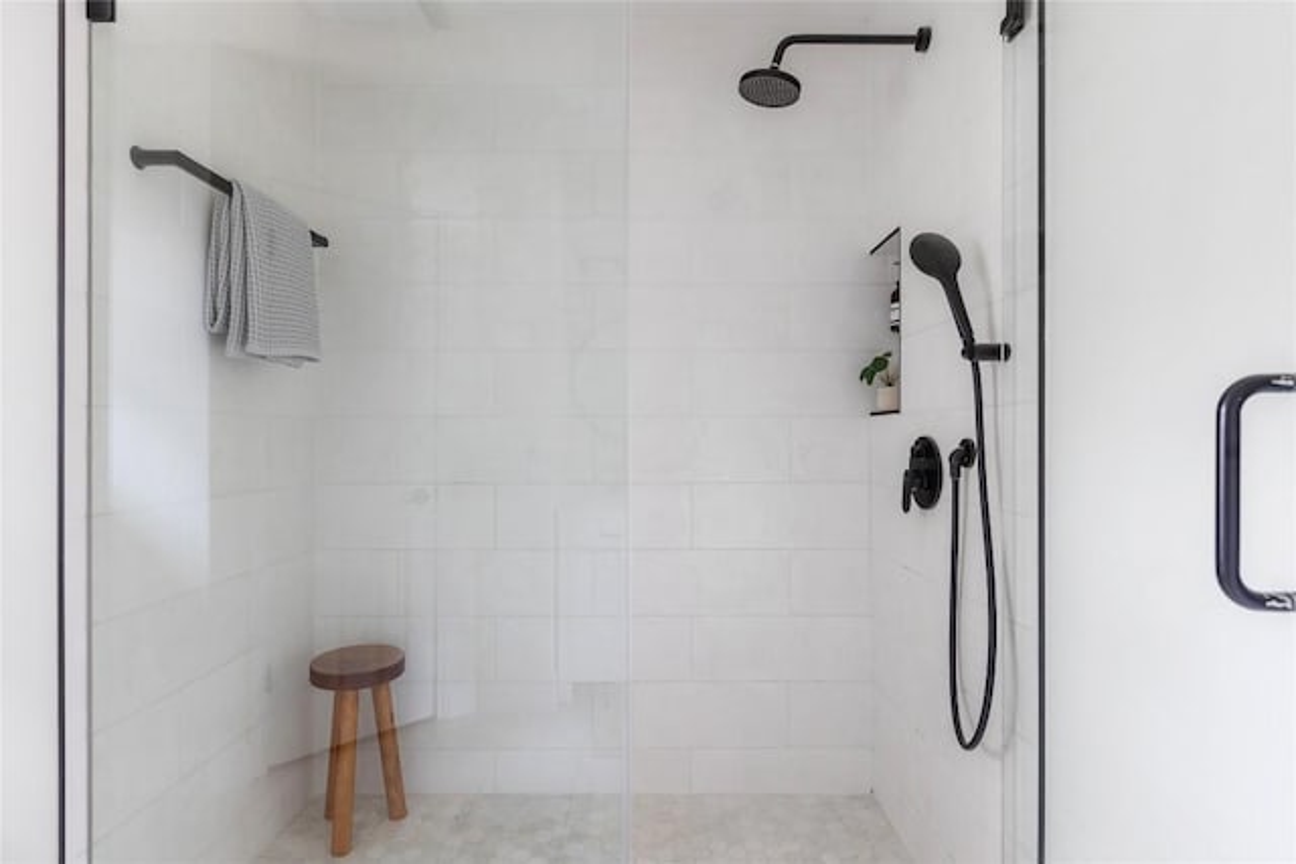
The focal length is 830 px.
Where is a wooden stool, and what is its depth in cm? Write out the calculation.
Location: (345, 719)
Edge pixels: (347, 852), (361, 646)
Span in the image = √((361 − 347)² + (852 − 646)²) = 206 px
Physical span ≈ 42.8 cm
Depth = focal length × physical span / span in the image = 830 × 42.8 / 206 = 172.4 cm
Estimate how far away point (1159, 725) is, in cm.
136.8
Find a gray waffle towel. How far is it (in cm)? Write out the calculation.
Location: (262, 280)
Edge pixels: (237, 181), (282, 363)
Span in the image = √((282 − 237)² + (363 − 181)²) = 187 px
Physical span ≈ 37.9 cm
Depth = focal length × physical span / span in the image = 830 × 37.9 / 187 = 168.2 cm
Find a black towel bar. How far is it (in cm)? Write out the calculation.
Location: (199, 173)
Edge pixels: (130, 148), (327, 239)
Span in the image = √((327 − 130)² + (239 − 148)²) = 217 px
Physical span ≈ 44.4 cm
Depth = focal length × physical span / span in the image = 830 × 44.4 / 217 = 169.8 cm
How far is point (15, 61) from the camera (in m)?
1.529
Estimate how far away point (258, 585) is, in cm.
172.0
